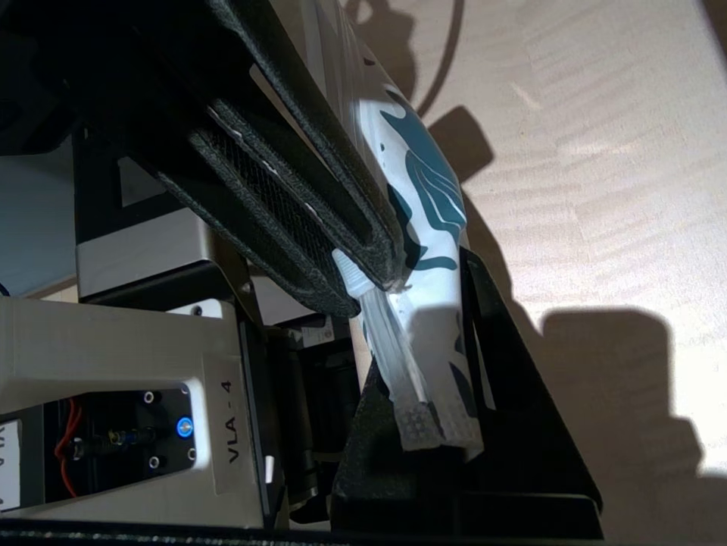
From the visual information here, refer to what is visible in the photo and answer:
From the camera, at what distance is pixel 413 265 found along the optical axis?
3.79 inches

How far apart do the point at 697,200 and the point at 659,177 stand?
0.060ft

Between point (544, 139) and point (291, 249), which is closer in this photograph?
point (291, 249)

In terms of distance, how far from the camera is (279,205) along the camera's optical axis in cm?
9.5

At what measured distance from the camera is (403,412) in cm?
7.4

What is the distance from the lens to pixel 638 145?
211 mm

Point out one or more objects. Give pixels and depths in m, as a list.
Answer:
- zip strip (435, 425): 0.071 m

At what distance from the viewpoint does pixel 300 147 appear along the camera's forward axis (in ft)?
0.299

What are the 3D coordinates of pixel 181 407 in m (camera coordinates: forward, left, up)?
(0.425, 0.155, -0.114)

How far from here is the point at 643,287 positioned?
200 millimetres

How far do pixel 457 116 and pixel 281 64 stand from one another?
0.180 meters

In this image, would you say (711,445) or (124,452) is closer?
(711,445)

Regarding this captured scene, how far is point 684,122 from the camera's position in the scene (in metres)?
0.205

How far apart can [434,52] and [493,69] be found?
3.6 centimetres

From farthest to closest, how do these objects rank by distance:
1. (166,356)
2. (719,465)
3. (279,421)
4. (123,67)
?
(279,421), (166,356), (719,465), (123,67)

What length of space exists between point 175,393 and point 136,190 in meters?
0.192

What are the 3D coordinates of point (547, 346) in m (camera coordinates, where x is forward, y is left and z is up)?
(0.212, -0.082, -0.033)

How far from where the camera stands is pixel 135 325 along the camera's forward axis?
31.6 cm
